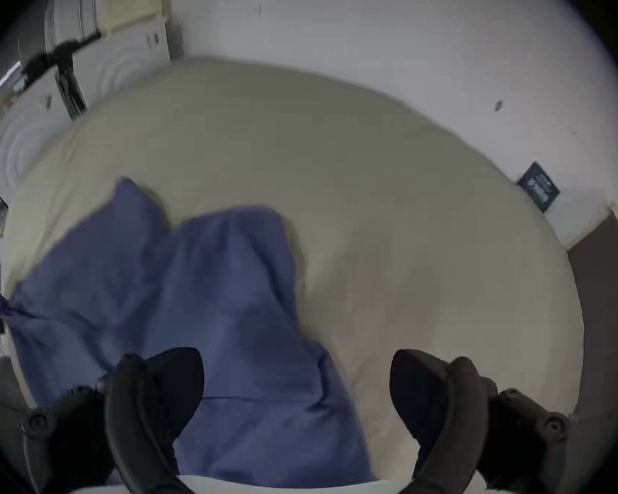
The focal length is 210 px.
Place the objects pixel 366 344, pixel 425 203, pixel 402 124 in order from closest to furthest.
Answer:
pixel 366 344 → pixel 425 203 → pixel 402 124

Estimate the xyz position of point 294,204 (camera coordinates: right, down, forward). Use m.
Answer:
(-0.016, -0.048, 0.229)

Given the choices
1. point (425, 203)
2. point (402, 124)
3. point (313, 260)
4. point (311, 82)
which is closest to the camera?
point (313, 260)

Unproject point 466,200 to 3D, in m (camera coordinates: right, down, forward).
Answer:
(0.287, -0.087, 0.303)

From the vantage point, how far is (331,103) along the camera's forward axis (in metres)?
0.408

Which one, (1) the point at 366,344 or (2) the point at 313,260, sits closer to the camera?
(1) the point at 366,344

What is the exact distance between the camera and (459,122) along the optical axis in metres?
0.498

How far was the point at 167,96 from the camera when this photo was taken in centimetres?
37.1

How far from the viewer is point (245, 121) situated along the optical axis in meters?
0.312

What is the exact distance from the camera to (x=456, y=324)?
184 mm

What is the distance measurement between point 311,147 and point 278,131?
68 mm

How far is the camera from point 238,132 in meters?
0.290

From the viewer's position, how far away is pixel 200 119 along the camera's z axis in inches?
12.11

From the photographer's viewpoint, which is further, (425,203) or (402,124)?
(402,124)

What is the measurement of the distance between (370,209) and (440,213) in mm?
121

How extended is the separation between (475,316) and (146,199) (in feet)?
1.405

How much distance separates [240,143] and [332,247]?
0.209m

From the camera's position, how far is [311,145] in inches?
11.59

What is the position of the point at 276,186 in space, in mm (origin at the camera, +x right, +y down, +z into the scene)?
(-38, -73, 239)

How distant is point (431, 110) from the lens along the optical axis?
1.736 ft

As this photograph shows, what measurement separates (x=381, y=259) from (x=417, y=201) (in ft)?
0.420

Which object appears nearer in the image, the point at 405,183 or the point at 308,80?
the point at 405,183

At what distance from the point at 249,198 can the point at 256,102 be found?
28.8cm
